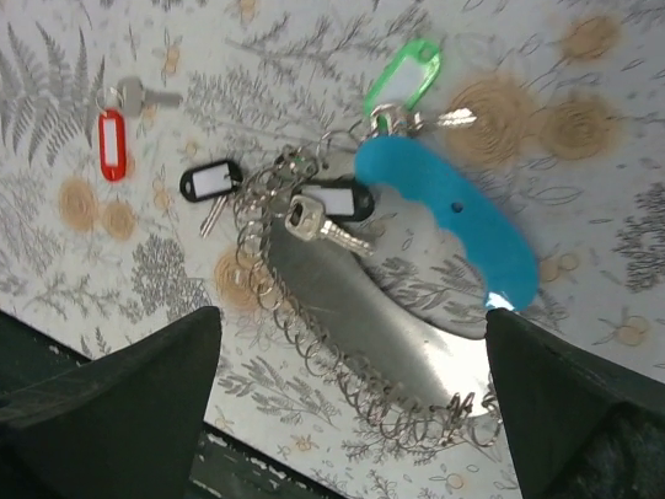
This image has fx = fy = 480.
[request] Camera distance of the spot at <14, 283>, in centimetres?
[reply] About 39.9 cm from the camera.
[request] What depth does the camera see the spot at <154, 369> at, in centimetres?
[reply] I'd estimate 10.1 cm.
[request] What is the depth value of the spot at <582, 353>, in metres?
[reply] The camera is 0.101 m from the spot at <582, 353>.
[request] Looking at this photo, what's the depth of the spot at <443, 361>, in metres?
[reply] Approximately 0.254 m.
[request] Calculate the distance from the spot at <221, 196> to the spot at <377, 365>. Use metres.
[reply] Roughly 0.140 m.
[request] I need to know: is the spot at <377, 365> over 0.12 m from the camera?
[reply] yep
